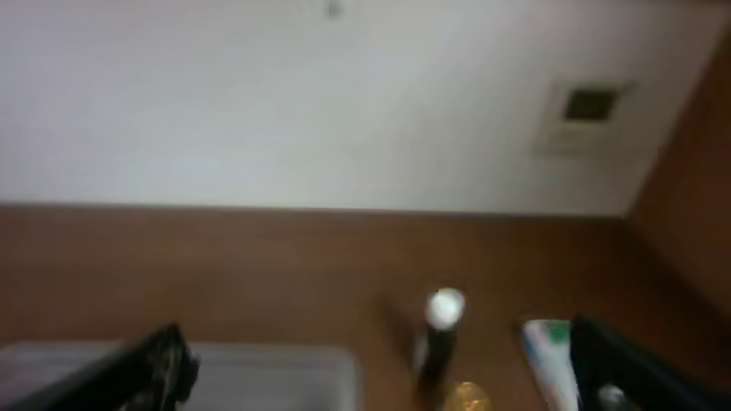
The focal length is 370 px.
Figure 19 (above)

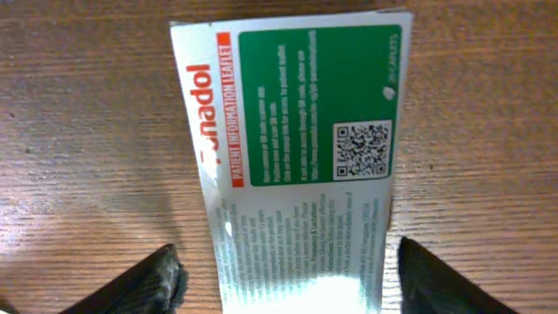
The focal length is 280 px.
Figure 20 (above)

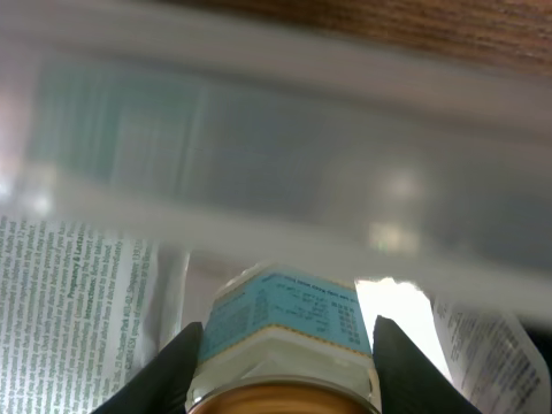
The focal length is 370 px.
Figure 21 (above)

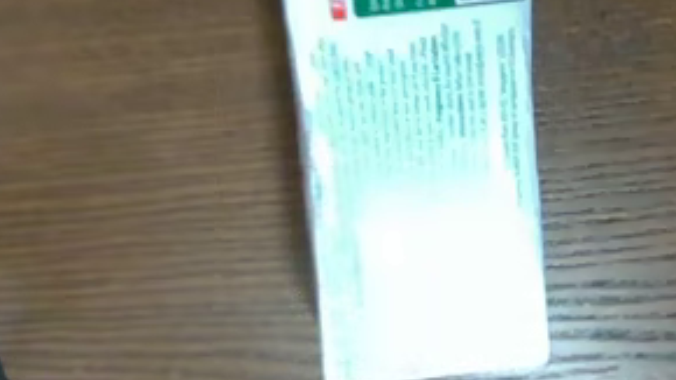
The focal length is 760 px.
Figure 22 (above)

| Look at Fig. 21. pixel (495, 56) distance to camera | 9.9 centimetres |
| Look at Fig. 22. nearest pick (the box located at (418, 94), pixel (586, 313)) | the box located at (418, 94) |
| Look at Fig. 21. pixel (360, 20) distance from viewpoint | 9.8 centimetres |
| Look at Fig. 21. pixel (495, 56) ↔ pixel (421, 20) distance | 2.2 centimetres |
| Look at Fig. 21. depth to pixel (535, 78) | 10.0 centimetres |
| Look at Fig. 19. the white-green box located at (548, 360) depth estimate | 42.0 centimetres |
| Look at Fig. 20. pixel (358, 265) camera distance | 7.9 centimetres |
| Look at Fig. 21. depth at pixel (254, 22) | 10.0 centimetres |
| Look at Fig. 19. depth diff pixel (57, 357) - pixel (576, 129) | -26.7 centimetres |
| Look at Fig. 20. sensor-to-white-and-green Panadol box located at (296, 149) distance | 6.6 centimetres |
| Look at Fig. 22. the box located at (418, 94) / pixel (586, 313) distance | 8.9 centimetres |
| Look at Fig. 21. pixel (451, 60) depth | 10.0 centimetres |
